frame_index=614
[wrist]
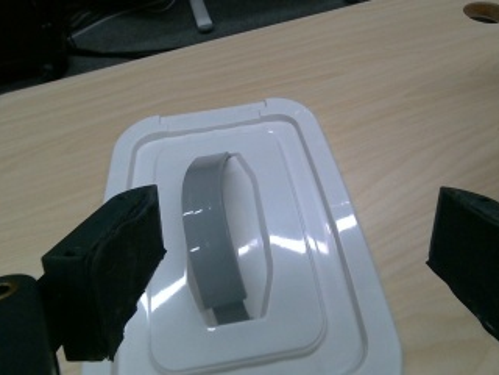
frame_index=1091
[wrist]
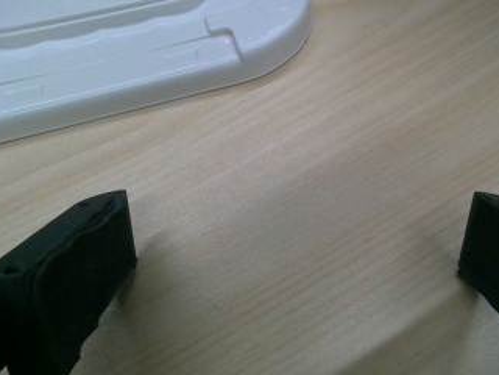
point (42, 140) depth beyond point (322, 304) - 2.8 cm
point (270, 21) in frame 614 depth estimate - 162.1 cm
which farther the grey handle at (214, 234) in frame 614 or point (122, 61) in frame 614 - point (122, 61) in frame 614
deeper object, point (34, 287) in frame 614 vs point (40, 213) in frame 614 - point (40, 213) in frame 614
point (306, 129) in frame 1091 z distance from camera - 11.9 cm
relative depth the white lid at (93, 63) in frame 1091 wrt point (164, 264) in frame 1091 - 2.3 cm
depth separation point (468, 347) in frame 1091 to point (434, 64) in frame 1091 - 4.3 cm
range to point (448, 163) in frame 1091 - 11.1 cm
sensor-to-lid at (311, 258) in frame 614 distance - 20.9 cm
